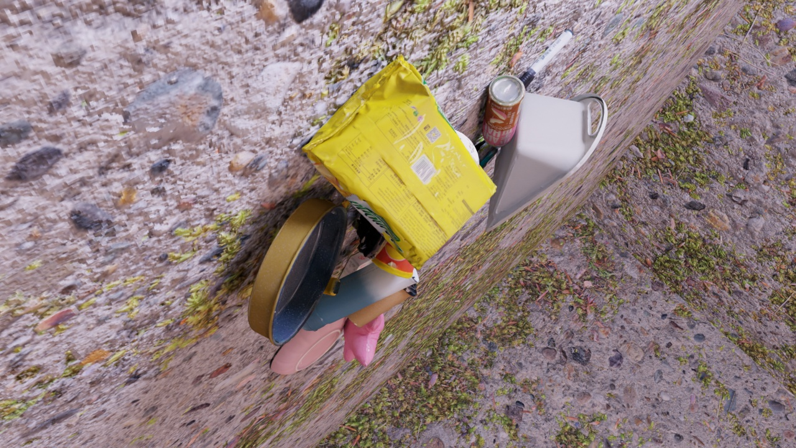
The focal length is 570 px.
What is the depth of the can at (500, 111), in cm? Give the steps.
Opposite edges: (510, 75), (493, 146)
True size across the line of sight ≈ 12.3 cm
Size in the image = √((510 - 493)² + (146 - 75)²) = 73 px
Depth = focal length · true size / size in the image = 570 · 12.3 / 73 = 96.0 cm
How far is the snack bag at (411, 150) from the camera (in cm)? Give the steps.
Opposite edges: (346, 102), (464, 224)
True size across the line of sight ≈ 20.3 cm
Size in the image = √((464 - 346)² + (224 - 102)²) = 170 px
Depth = focal length · true size / size in the image = 570 · 20.3 / 170 = 68.1 cm
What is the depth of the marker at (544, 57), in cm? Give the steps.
Opposite edges: (570, 29), (522, 82)
True size across the line of sight ≈ 12.2 cm
Size in the image = √((570 - 522)² + (82 - 29)²) = 72 px
Depth = focal length · true size / size in the image = 570 · 12.2 / 72 = 96.6 cm
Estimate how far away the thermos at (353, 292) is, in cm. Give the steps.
Opposite edges: (302, 328), (417, 272)
True size across the line of sight ≈ 21.8 cm
Size in the image = √((417 - 302)² + (328 - 272)²) = 128 px
Depth = focal length · true size / size in the image = 570 · 21.8 / 128 = 97.1 cm
